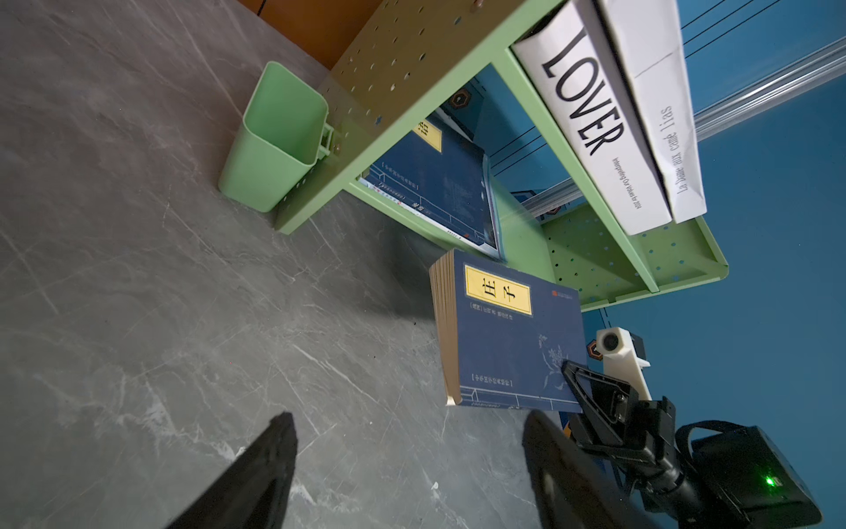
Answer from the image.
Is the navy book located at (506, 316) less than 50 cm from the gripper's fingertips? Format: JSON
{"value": true}
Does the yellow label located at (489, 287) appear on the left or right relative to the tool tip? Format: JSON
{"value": "right"}
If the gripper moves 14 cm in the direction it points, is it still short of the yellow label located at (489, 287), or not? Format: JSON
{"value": true}
